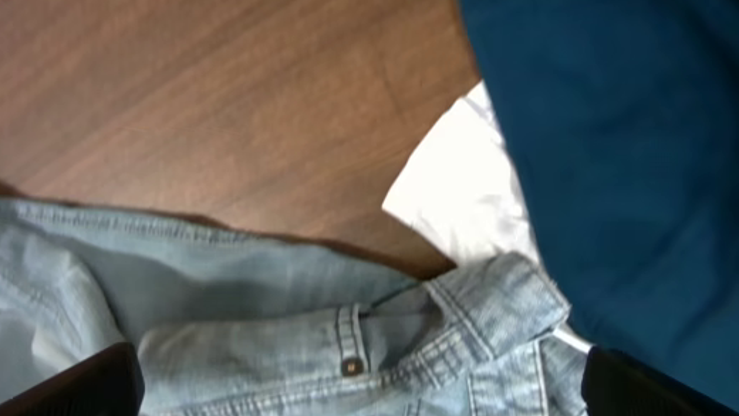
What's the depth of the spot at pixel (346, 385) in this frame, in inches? approximately 10 in
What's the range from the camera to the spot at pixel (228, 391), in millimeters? approximately 266 mm
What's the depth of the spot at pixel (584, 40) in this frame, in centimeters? approximately 25 cm
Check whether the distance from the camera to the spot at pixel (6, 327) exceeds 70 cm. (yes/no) no
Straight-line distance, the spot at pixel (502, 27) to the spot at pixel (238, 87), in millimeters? approximately 176 mm
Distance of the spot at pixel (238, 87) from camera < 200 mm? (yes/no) no
